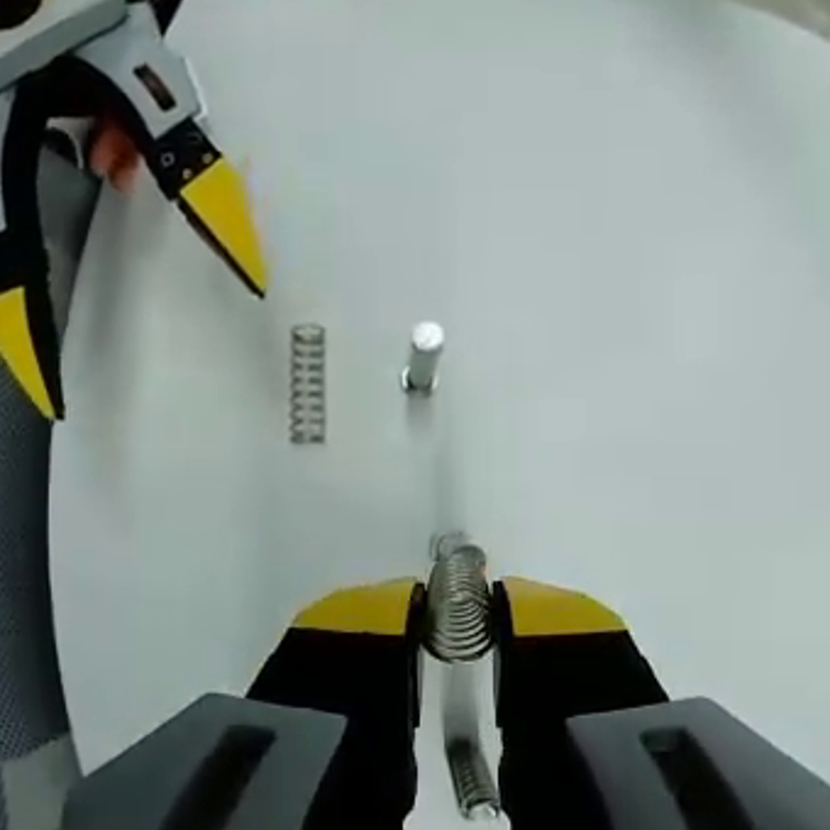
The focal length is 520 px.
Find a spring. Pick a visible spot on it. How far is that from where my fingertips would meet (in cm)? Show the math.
Where the fingertips would meet: at (453, 595), depth ≈ 12.5 cm
Spring: at (308, 340), depth ≈ 23.3 cm
Forward = object depth - fingertip depth = 23.3 - 12.5 = 10.8 cm
Right of the fingertips ≈ -6.3 cm
Down from the fingertips ≈ -7.0 cm
Straight-line distance = sqrt(forward^2 + right^2 + down^2) = sqrt(10.8^2 + (-6.3)^2 + (-7.0)^2) = 14.3 cm
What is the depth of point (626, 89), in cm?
31.3
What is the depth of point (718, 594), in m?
0.21
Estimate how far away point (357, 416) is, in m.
0.23
